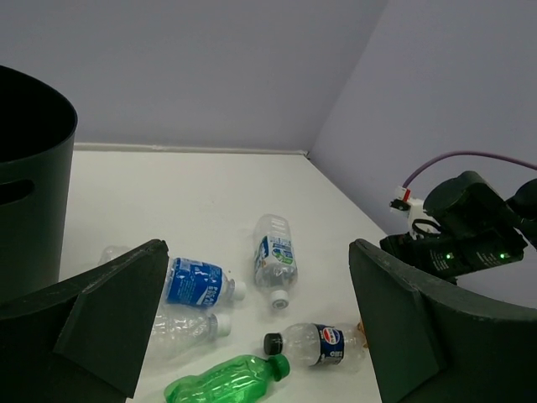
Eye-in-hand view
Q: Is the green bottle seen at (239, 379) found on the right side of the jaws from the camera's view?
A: No
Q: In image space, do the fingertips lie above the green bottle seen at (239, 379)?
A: Yes
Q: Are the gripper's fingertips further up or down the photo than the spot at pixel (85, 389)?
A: Up
